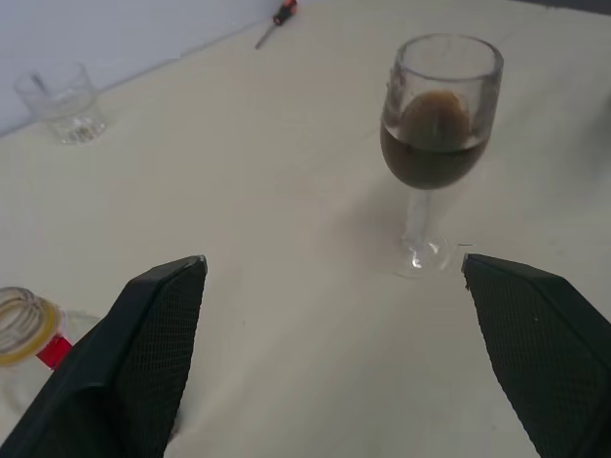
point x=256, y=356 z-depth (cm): 29
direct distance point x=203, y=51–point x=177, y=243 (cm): 42
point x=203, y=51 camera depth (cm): 64
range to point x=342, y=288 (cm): 32
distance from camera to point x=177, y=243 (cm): 37
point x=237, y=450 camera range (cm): 25
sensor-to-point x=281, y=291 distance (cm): 32
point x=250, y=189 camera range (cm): 41
